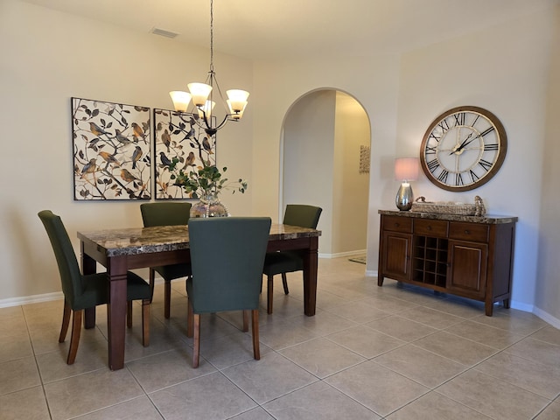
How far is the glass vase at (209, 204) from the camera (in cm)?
292.0
